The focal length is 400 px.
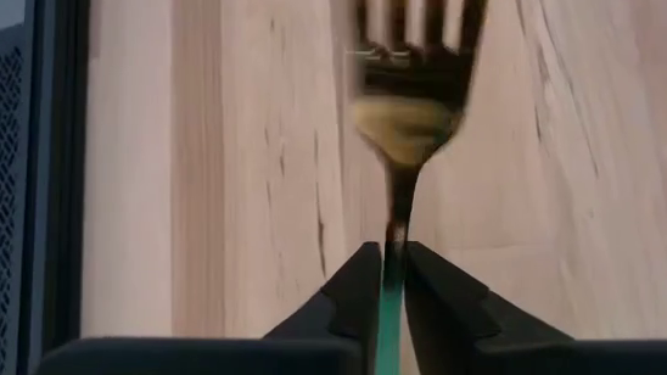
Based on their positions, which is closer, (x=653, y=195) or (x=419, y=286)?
(x=419, y=286)

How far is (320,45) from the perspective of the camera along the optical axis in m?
0.198

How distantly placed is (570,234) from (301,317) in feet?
0.446

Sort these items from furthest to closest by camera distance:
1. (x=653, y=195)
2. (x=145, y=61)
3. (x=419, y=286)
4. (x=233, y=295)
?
1. (x=145, y=61)
2. (x=233, y=295)
3. (x=653, y=195)
4. (x=419, y=286)

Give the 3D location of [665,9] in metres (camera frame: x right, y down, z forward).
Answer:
(0.142, -0.076, 0.159)

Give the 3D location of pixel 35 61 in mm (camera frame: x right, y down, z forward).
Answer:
(-162, -69, 224)

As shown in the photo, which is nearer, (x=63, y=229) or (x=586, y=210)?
(x=586, y=210)

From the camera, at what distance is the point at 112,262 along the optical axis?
208 millimetres

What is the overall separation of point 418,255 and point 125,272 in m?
0.170

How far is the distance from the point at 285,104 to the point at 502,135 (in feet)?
0.339

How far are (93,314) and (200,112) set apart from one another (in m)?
0.116

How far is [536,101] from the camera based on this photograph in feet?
0.547

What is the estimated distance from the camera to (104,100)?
226mm

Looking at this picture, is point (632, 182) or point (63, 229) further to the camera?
point (63, 229)

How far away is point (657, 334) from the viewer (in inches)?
5.55

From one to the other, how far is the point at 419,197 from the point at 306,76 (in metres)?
0.082

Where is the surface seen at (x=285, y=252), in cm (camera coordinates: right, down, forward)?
(-2.2, 3.0, 18.5)

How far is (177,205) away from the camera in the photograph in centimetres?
20.4

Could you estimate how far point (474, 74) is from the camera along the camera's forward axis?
17.6cm

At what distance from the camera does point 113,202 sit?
0.214 m

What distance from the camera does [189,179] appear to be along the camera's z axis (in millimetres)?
205

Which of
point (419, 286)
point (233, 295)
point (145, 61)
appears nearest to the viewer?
point (419, 286)
